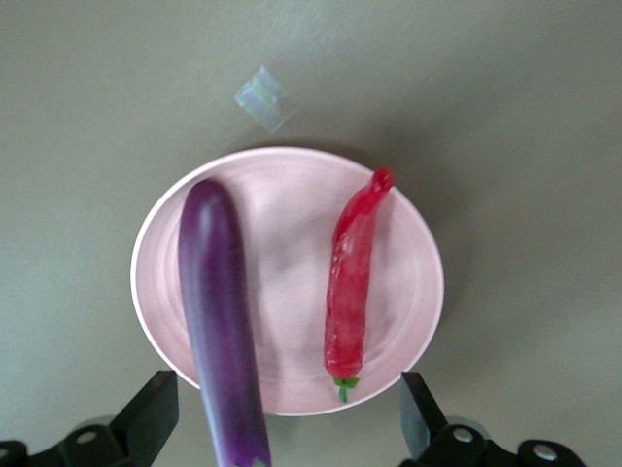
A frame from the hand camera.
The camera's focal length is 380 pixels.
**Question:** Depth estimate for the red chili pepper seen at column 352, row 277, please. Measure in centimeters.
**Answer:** 23.1 cm.

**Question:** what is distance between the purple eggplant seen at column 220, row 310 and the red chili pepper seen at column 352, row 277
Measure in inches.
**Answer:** 3.2 in.

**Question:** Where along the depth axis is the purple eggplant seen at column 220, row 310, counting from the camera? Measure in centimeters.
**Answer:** 21.6 cm.

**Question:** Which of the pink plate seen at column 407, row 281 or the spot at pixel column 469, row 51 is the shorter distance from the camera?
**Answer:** The spot at pixel column 469, row 51.

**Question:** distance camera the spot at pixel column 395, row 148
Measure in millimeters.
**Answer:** 224 mm.

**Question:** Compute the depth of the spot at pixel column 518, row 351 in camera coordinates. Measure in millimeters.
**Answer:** 282 mm.

